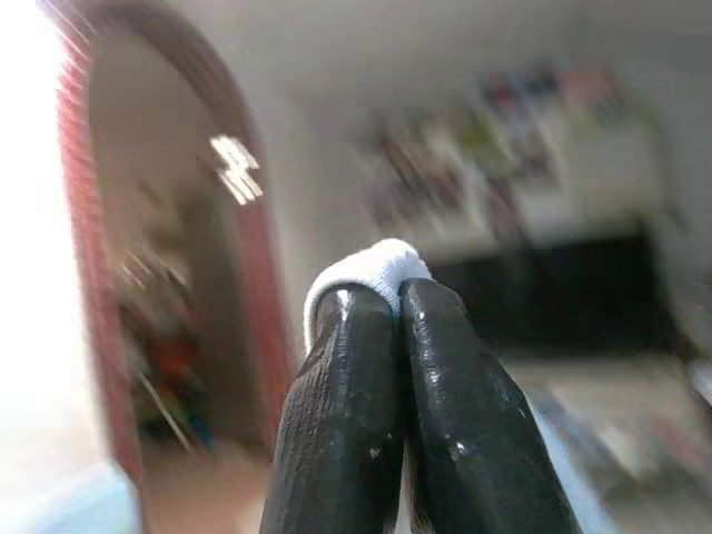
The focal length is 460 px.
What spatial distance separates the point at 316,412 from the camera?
2.36 inches

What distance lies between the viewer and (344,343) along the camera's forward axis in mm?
68

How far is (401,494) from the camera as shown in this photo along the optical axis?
0.07m

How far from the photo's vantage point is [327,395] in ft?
0.20

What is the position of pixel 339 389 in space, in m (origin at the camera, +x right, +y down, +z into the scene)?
(-0.003, 0.017, 0.062)

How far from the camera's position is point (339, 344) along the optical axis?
0.222 ft

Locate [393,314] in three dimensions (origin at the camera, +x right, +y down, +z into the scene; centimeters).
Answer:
(0.6, 0.9, 8.0)

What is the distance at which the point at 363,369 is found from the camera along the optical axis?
0.06 metres

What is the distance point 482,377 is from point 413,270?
3.9 cm

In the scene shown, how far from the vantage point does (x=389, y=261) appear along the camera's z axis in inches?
3.67

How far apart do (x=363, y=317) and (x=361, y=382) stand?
0.01 m

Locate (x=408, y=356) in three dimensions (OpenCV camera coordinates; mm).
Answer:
(7, 14, 70)

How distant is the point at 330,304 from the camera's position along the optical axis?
8.0 centimetres

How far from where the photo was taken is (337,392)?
6.1 centimetres

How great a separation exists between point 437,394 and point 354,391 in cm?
1.1

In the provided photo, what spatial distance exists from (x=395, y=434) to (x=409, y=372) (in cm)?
1.1

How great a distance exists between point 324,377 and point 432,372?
15 mm
